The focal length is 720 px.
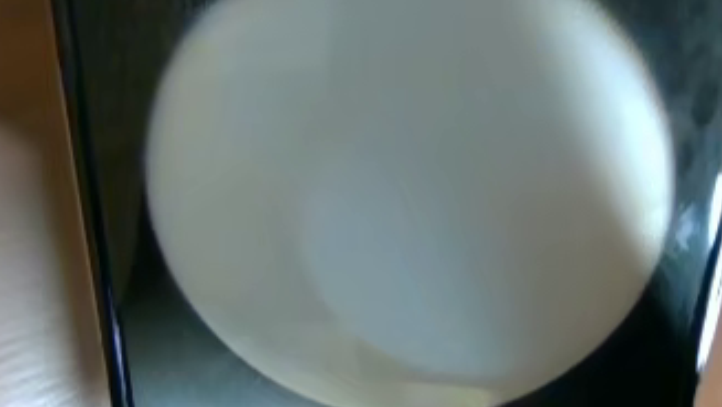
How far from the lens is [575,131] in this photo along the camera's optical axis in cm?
7.2

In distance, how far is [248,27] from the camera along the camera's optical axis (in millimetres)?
70

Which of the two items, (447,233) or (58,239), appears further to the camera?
(58,239)

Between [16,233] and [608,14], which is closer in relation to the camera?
[608,14]

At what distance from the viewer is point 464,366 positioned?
0.273ft

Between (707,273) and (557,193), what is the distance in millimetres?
21

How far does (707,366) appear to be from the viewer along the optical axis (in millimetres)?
262

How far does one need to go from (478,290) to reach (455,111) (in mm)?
21

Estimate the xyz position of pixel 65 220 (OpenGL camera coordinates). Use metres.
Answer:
(-0.060, -0.003, -0.148)

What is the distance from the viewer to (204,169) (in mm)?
76

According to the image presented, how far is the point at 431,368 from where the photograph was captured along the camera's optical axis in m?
0.084

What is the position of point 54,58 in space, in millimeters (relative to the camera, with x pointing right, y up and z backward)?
(-58, 28, -140)

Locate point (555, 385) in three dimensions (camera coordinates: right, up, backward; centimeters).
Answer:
(2.3, -2.2, -8.4)

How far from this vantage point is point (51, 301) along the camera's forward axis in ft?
0.496

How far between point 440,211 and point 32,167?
0.325ft

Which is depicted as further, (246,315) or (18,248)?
(18,248)

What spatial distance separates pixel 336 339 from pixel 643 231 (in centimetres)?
3.6

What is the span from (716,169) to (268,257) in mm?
49

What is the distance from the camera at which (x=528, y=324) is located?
81 mm

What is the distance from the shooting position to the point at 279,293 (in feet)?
0.266
